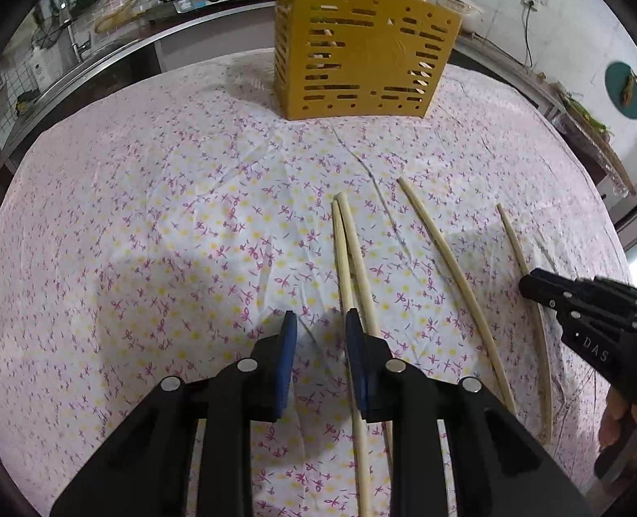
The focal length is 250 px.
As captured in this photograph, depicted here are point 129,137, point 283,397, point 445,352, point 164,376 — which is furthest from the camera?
point 129,137

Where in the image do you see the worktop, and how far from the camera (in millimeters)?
[134,208], 148 millimeters

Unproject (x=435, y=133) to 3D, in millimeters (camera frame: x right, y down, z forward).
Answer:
(121, -129, 219)

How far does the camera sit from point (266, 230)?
15.2 centimetres

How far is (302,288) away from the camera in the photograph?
0.140m

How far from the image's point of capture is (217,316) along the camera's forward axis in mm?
128

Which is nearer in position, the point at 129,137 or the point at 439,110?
the point at 129,137

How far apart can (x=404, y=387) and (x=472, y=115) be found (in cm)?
34.7

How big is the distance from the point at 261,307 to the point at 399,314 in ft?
0.256

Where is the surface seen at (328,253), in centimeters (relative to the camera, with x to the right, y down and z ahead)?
(0.6, -0.3, 15.0)

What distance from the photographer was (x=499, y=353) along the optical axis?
5.18 inches

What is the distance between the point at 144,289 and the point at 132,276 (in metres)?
0.014

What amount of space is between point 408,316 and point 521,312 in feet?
0.343

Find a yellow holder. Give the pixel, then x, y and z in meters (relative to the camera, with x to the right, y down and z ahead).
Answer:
(363, 60), at (0.037, -0.164, 0.160)

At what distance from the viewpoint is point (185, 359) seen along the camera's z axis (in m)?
0.116

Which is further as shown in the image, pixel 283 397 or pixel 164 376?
pixel 164 376

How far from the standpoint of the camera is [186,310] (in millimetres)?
127

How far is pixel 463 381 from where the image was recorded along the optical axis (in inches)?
2.47

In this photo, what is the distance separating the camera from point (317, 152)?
18.4cm
